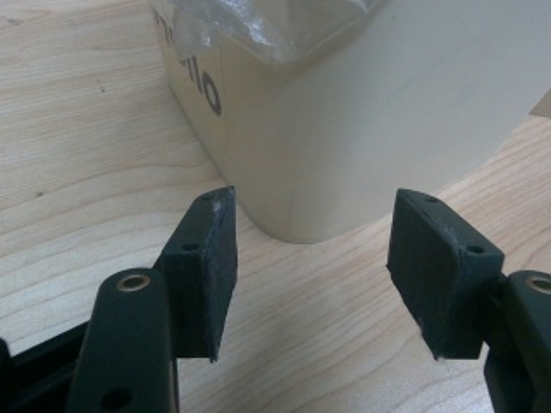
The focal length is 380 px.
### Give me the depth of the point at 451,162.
It's roughly 154 millimetres from the lens.

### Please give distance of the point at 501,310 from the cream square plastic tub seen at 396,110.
About 56 millimetres apart.

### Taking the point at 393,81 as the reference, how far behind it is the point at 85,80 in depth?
The point at 85,80 is farther by 114 millimetres.

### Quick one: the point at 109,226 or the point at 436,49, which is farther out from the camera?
I'd go with the point at 109,226.

